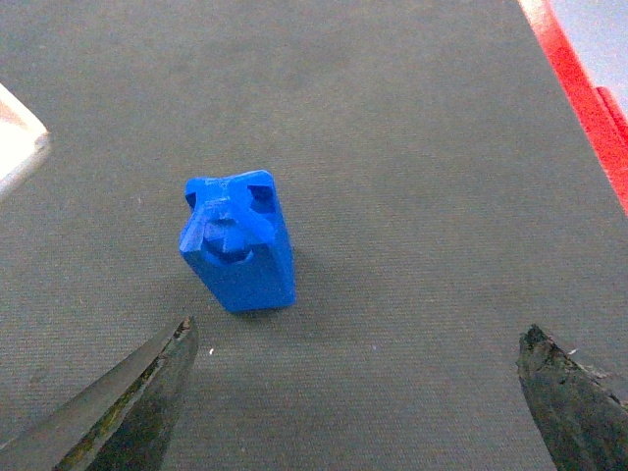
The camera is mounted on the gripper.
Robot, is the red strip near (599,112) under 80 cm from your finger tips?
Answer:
yes
